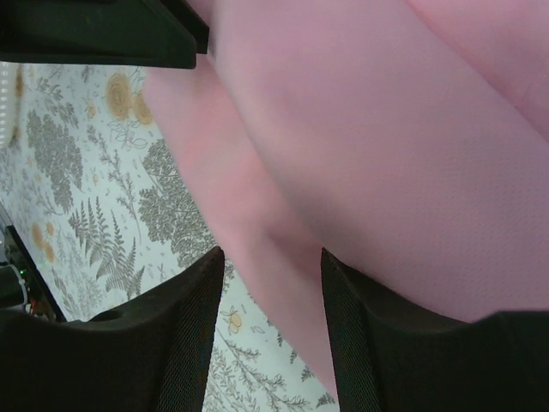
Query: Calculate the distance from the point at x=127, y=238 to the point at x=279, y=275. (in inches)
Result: 8.3
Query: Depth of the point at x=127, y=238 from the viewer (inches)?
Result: 12.7
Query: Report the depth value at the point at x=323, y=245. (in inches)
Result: 5.7
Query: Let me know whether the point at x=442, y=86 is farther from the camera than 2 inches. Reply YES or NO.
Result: YES.
